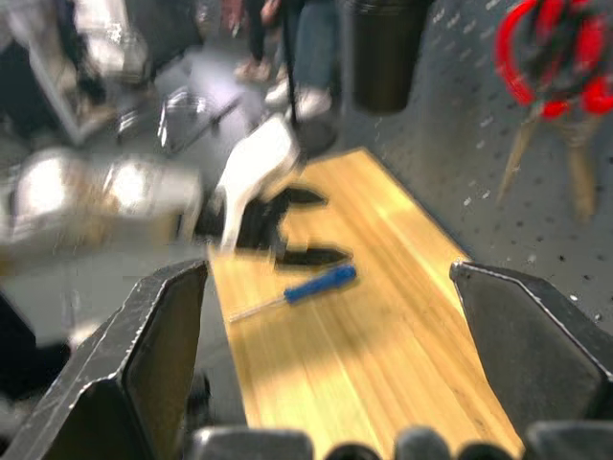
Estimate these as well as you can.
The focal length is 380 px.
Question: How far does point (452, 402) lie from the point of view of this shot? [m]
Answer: 0.324 meters

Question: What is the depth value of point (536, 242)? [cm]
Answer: 33.1 centimeters

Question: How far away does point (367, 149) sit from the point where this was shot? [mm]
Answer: 607 millimeters

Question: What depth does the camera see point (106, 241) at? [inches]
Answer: 11.2 inches

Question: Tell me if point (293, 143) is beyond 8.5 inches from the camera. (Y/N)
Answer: Y

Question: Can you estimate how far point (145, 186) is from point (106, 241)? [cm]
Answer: 5.0 centimeters

